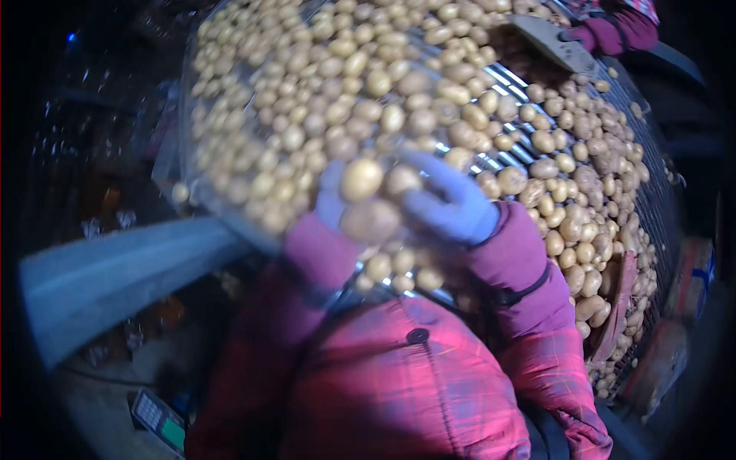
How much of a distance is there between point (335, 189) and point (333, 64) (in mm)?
243

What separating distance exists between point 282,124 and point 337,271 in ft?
0.867

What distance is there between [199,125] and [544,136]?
0.680 metres

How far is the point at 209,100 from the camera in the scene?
34.0cm

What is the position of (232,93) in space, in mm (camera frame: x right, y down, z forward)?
(-282, -265, 342)

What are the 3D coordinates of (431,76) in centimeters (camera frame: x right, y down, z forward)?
(9.8, -27.3, 35.2)

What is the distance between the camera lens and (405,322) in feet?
0.689

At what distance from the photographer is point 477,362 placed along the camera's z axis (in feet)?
0.551

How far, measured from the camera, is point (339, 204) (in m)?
0.278

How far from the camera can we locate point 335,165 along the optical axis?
0.269 metres

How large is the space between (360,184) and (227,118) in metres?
0.332

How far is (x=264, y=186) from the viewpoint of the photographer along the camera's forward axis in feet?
1.193

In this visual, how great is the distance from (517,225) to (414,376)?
17.1 centimetres

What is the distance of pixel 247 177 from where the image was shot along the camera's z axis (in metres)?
0.363

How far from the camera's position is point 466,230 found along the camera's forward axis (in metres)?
0.233

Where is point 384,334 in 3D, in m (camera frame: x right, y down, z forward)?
(0.007, 0.098, 0.203)

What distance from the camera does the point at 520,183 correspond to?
0.335m

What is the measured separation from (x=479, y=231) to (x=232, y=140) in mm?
432
